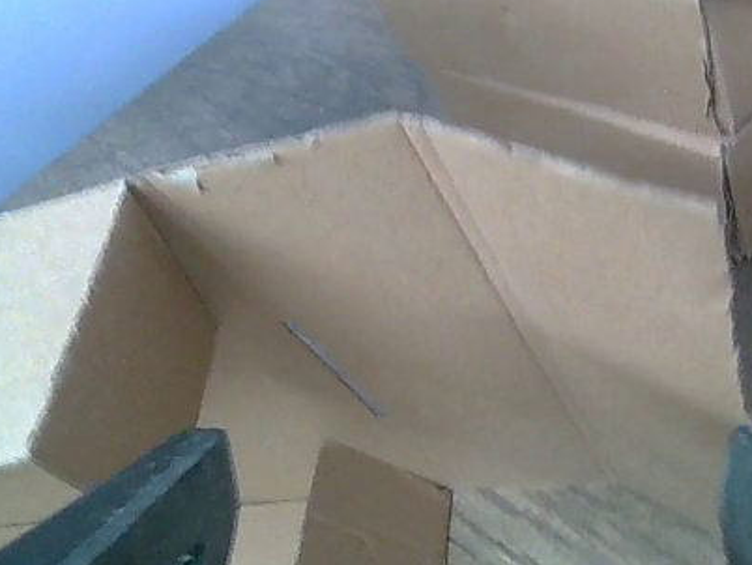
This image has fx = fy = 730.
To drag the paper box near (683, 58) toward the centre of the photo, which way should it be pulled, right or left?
left
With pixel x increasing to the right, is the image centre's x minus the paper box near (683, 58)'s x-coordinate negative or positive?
negative
